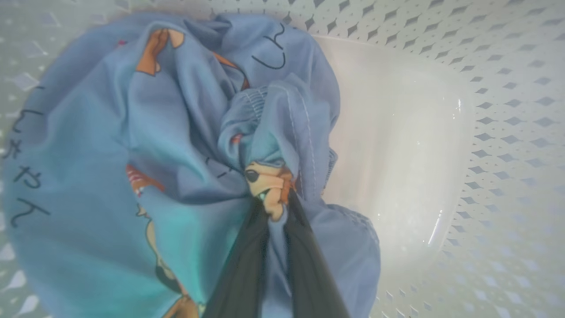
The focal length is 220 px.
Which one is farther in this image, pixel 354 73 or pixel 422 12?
pixel 354 73

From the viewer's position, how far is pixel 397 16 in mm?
114

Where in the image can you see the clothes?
(132,132)

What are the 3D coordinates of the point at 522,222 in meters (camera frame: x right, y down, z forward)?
(0.153, 0.033, 0.130)

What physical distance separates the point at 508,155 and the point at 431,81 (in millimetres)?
72

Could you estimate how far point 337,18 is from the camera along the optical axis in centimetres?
12.0

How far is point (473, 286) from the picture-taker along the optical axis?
0.150 metres

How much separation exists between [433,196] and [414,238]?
1.61 inches

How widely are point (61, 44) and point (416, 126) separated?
220 millimetres

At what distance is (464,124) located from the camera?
0.529 feet

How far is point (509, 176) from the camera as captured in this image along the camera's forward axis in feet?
0.455

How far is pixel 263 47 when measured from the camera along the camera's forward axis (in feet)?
0.383

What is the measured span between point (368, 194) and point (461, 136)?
0.084 m

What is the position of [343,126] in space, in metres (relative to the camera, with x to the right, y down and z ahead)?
(0.046, -0.033, 0.166)

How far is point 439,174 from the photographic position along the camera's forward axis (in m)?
0.179

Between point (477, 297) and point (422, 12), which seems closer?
point (422, 12)

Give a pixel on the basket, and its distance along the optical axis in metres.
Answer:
(508,110), 0.135 metres

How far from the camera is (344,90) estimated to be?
158mm

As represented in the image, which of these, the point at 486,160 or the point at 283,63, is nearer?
the point at 283,63
